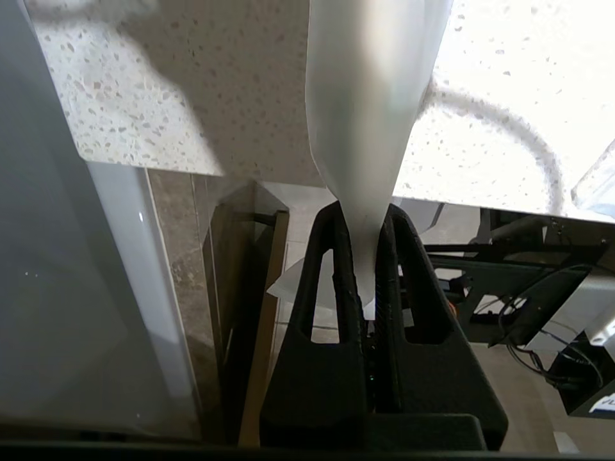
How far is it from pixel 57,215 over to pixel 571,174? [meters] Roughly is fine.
Around 1.13 m

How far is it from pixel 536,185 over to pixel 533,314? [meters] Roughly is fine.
Around 0.26 m

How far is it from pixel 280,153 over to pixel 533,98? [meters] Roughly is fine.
Around 0.14 m

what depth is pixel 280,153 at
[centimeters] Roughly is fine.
Around 24 cm

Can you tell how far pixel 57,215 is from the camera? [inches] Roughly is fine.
Around 42 in

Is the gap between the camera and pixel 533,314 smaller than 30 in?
Yes

